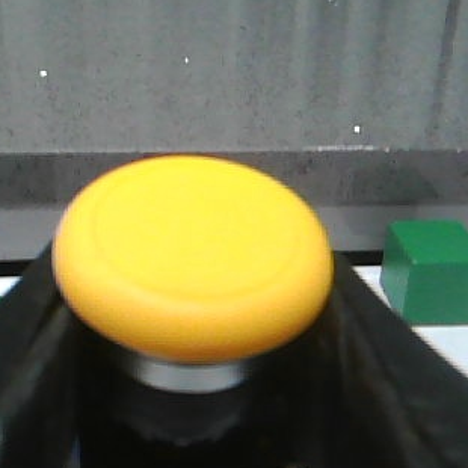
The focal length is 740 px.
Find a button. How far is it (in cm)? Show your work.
Position in the image: (192, 260)
Edge pixels: (53, 259), (331, 259)
Span in the image = 331 - 53 = 278 px
Physical span ≈ 3.9 cm
Depth = focal length · physical span / span in the image = 740 · 3.9 / 278 = 10.4 cm
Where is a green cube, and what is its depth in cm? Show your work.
Position in the image: (434, 264)
Edge pixels: (434, 221), (434, 323)
Span in the image = 323 - 221 = 102 px
Physical span ≈ 6.5 cm
Depth = focal length · physical span / span in the image = 740 · 6.5 / 102 = 47.2 cm
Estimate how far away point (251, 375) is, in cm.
10.2
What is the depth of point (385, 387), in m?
0.081
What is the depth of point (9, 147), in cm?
47.1
